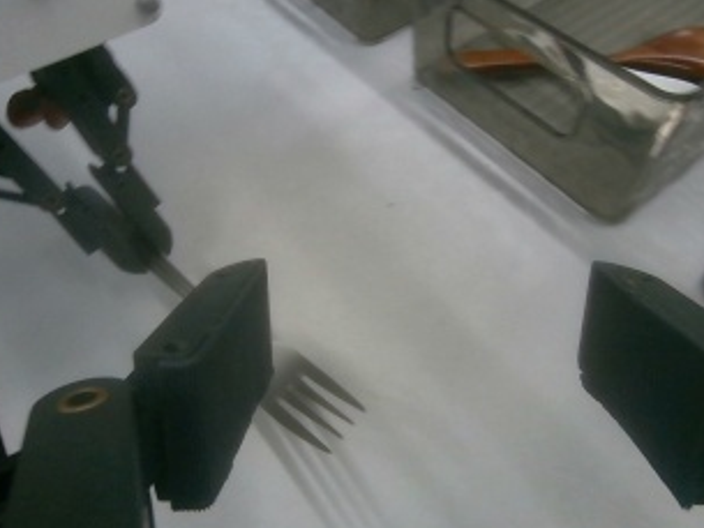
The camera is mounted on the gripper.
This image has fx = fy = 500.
From where this photo was taken, how far away is pixel (294, 492), in millimeters? Answer in a sentence.
The camera is separated from pixel (294, 492) by 187 mm.
From where this photo was taken, how far away is pixel (40, 229), in millimeters? Answer in a sentence.
The camera is separated from pixel (40, 229) by 269 mm.
From where this photo was taken, how far away is pixel (594, 319), in millimeters? Answer in a sentence.
The camera is separated from pixel (594, 319) by 93 mm.
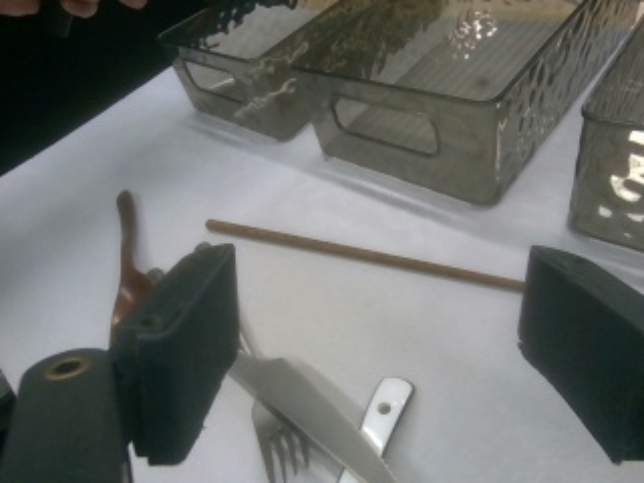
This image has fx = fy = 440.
From where this photo was taken, how far away is pixel (147, 87), in millimeters? Answer in a sentence.
The camera is separated from pixel (147, 87) by 546 mm.
From where this photo was taken, how far away is pixel (592, 413), in millimeters? Answer in a sentence.
The camera is separated from pixel (592, 413) by 75 mm.
From where this photo was taken, how far away is pixel (520, 162), in millimeters? Answer in a sentence.
The camera is separated from pixel (520, 162) by 273 mm.
